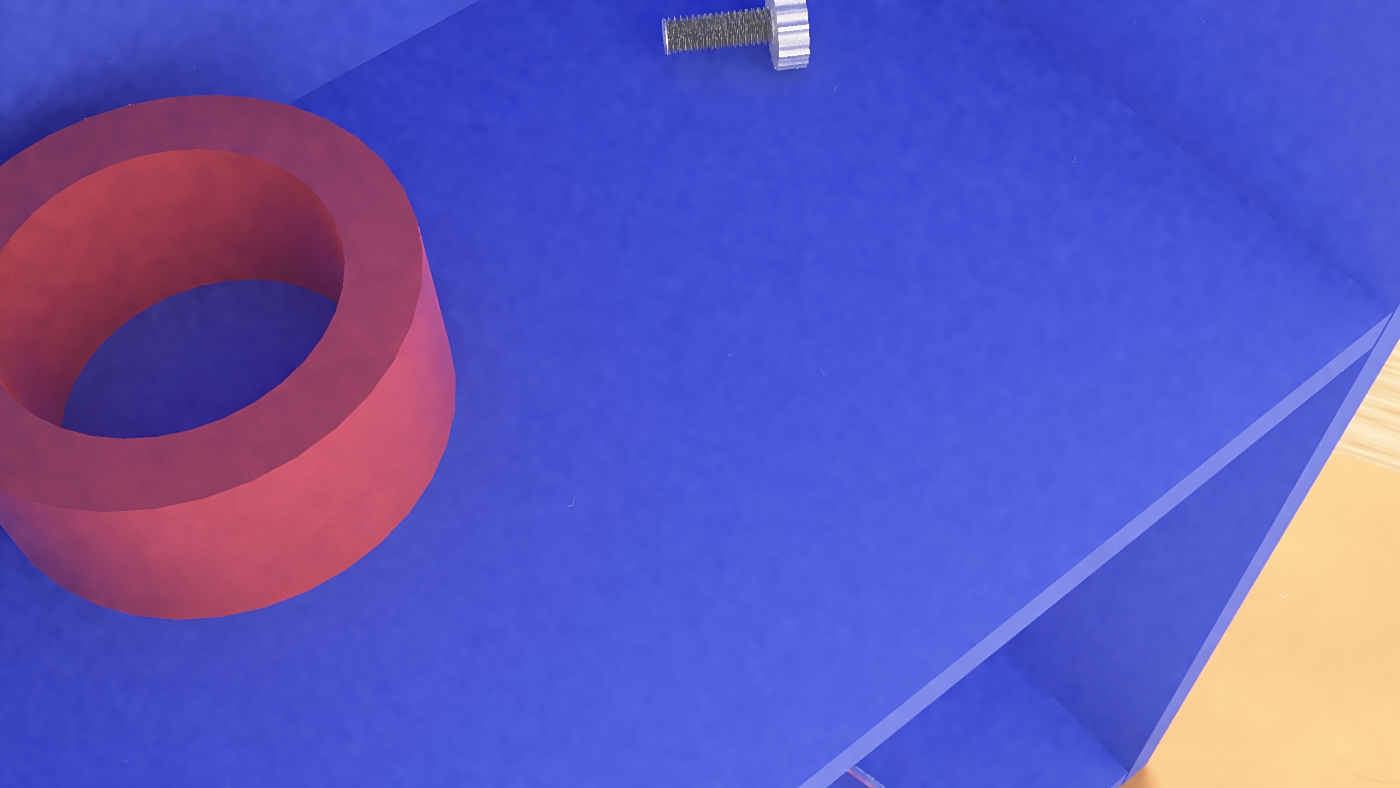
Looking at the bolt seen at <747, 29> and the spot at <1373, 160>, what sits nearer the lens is the spot at <1373, 160>.
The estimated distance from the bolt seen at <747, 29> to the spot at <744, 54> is 1.5 cm.
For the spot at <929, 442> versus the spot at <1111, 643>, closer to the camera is the spot at <929, 442>.
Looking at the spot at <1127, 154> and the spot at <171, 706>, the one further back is the spot at <1127, 154>.
